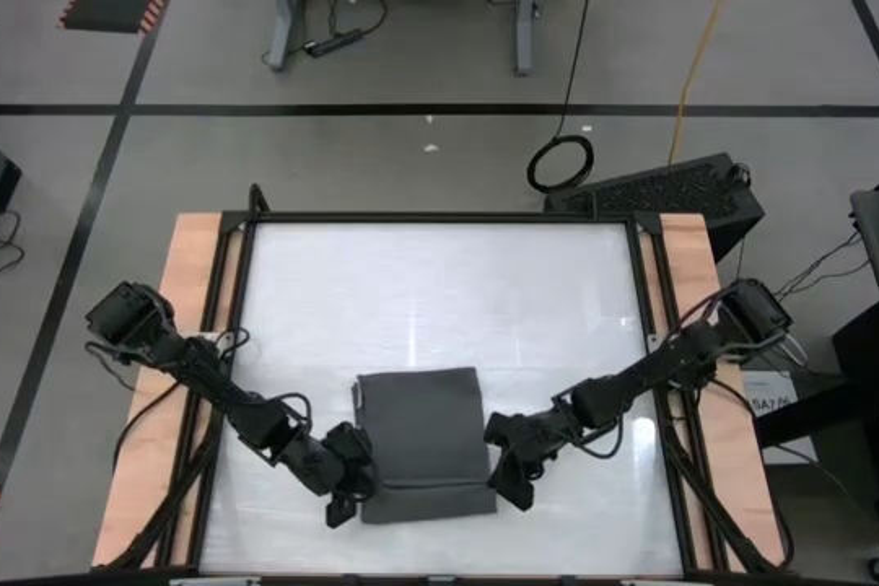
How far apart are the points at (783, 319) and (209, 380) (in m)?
0.749
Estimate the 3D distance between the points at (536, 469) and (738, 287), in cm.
40.5
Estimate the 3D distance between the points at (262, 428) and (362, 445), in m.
0.159
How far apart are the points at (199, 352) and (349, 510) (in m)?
0.369
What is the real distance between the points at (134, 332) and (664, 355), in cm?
70.9
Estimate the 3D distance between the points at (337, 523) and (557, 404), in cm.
38.1
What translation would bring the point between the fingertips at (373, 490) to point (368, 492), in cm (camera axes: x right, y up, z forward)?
-0.7, 0.3, -1.4
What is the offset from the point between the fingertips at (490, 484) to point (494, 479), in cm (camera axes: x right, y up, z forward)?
0.3, 1.6, -2.0
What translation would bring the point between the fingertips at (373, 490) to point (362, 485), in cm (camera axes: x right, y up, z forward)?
-1.5, 2.4, -4.0
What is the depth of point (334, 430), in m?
0.923
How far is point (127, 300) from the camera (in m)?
0.669
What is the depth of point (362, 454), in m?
0.813
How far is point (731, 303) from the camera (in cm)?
67.9
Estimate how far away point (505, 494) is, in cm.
78.1
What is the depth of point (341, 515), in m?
0.787
